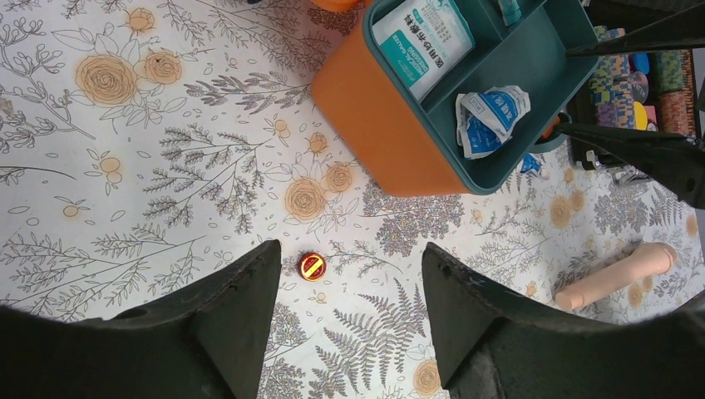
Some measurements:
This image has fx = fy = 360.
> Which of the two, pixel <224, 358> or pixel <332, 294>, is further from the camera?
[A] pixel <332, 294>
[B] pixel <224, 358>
A
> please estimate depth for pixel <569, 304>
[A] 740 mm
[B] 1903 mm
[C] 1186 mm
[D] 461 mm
D
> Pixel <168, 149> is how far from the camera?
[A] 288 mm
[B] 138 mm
A
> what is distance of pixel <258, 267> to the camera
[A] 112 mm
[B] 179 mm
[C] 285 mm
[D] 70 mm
A
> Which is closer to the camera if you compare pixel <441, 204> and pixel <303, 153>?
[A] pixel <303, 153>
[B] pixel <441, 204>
A
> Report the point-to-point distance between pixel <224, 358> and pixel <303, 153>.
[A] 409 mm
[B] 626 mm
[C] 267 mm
C
